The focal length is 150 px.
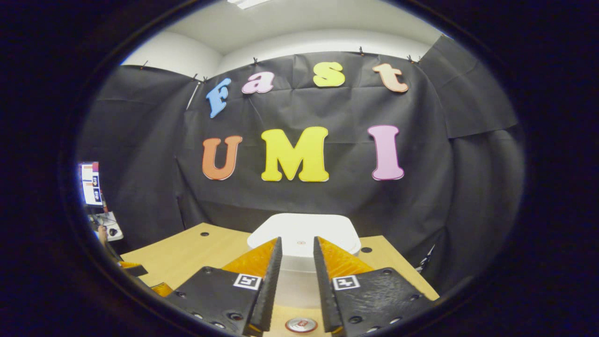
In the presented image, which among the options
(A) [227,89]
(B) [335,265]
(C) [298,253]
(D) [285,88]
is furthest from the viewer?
(A) [227,89]

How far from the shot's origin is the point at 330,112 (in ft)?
2.34

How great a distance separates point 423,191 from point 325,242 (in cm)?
78.0

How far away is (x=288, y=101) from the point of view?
2.484 ft

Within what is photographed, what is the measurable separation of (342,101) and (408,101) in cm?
39.8

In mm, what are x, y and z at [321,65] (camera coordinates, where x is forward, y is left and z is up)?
(698, -131, 777)

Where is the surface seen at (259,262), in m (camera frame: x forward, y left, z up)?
(0.086, 0.030, -0.072)

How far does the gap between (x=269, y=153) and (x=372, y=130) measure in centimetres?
54.4

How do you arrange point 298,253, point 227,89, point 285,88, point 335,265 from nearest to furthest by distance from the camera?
point 335,265, point 298,253, point 285,88, point 227,89

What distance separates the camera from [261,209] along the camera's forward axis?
0.77m

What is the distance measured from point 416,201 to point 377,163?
1.108ft

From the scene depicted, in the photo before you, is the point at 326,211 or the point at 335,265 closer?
the point at 335,265

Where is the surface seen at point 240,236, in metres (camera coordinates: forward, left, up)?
(0.738, 0.346, -0.408)

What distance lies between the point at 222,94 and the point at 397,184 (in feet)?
4.18

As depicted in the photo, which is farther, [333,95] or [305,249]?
[333,95]

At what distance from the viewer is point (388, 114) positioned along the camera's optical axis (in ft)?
2.03

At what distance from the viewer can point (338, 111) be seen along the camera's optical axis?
704 millimetres

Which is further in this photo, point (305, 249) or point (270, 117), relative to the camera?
point (270, 117)

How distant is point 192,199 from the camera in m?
0.85

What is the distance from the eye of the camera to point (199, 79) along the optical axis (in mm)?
837

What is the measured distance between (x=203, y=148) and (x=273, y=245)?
0.99m

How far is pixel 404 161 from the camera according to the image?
604 mm

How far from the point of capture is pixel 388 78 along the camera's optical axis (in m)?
0.59
